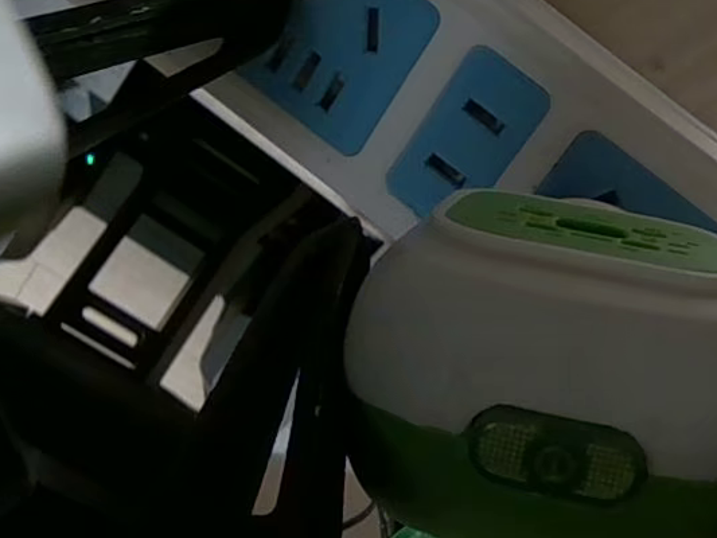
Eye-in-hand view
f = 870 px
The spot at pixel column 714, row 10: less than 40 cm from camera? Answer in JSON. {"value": true}
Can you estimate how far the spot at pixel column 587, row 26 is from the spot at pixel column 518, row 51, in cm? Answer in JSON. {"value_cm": 2.3}
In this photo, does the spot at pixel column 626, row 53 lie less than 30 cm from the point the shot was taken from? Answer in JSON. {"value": true}
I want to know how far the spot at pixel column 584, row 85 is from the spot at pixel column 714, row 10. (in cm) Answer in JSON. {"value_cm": 3.8}
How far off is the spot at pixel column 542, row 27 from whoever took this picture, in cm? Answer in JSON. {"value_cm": 20.6}
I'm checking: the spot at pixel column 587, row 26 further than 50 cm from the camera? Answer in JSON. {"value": false}
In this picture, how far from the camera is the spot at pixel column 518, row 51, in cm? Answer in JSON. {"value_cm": 20.9}
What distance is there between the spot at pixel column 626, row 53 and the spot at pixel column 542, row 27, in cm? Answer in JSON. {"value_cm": 2.8}
